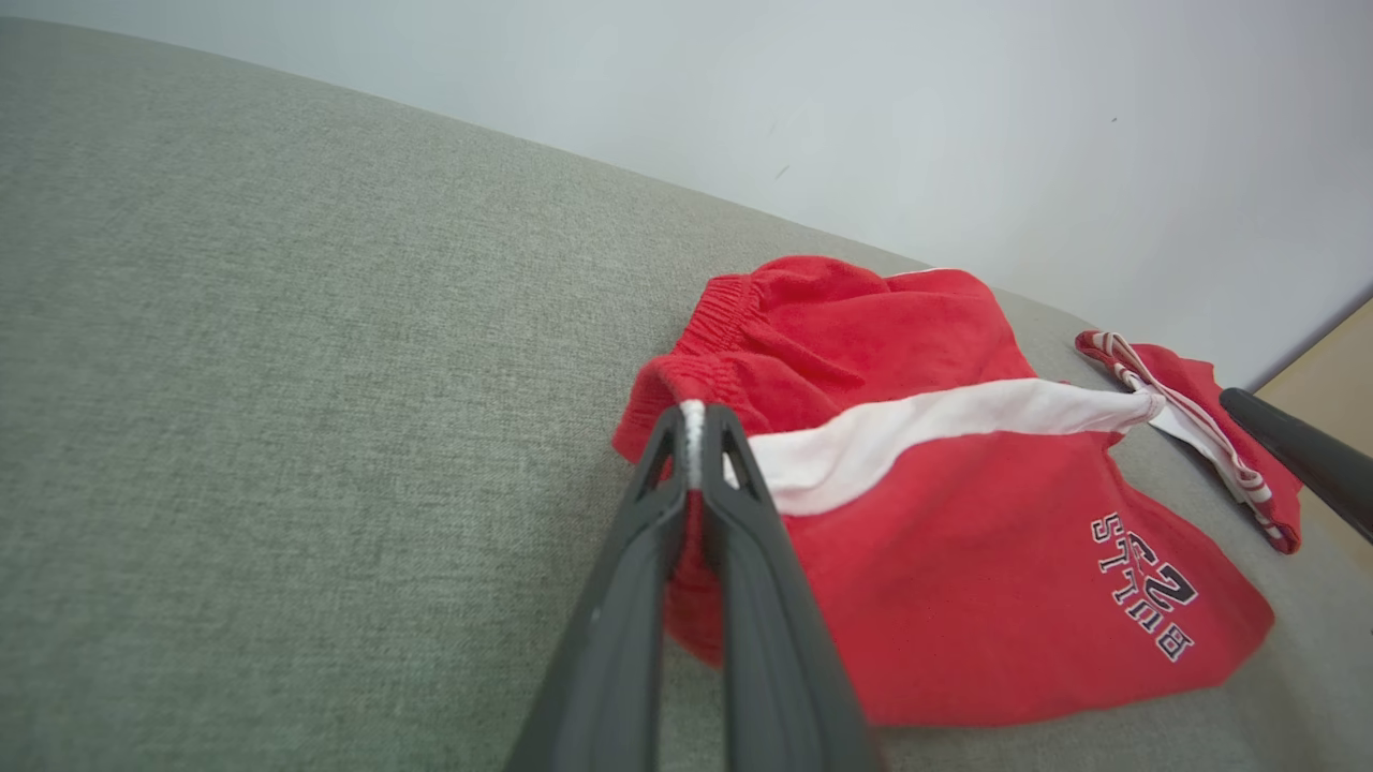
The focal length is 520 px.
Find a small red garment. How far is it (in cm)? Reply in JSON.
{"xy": [1032, 602], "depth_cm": 17.2}
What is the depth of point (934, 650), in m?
0.150
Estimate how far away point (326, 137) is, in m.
0.231
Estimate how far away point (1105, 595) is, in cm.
18.8
